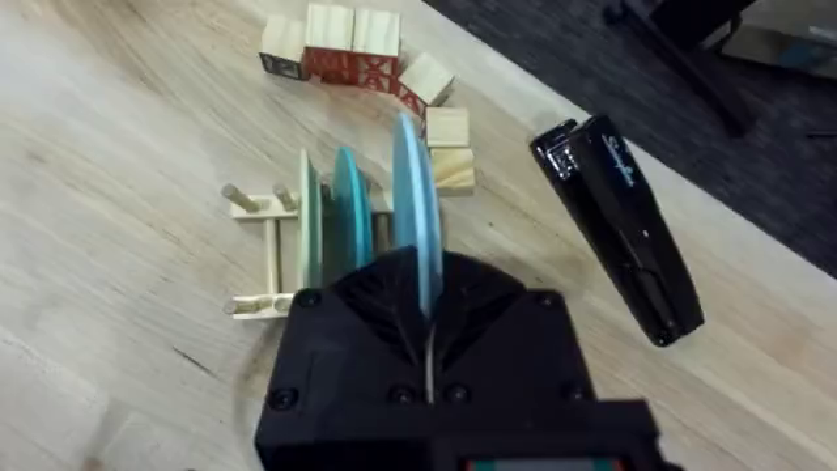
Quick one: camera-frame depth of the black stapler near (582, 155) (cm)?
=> Depth: 33.0 cm.
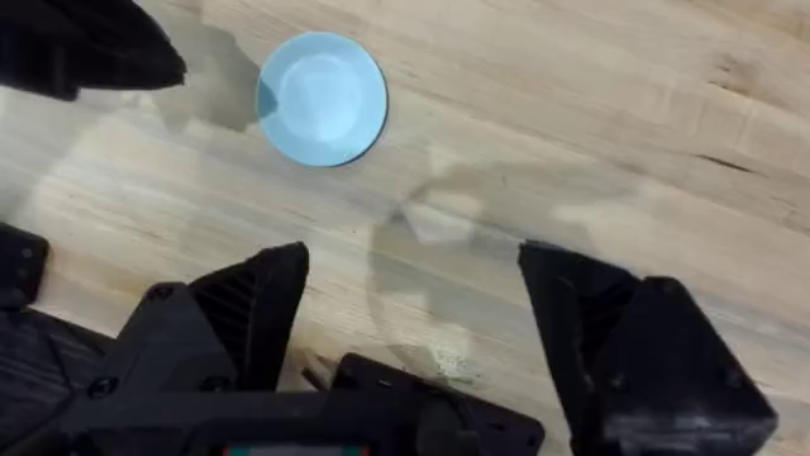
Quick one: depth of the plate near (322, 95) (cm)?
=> Depth: 40.6 cm.
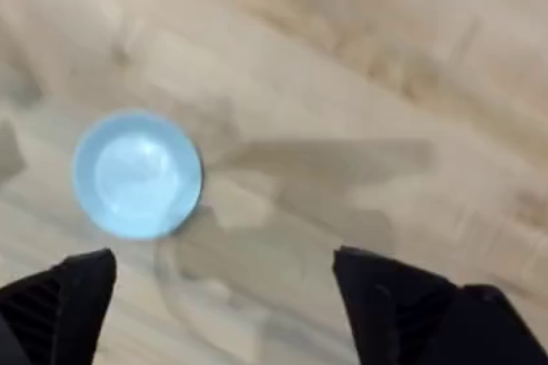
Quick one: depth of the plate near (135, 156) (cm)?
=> Depth: 42.5 cm.
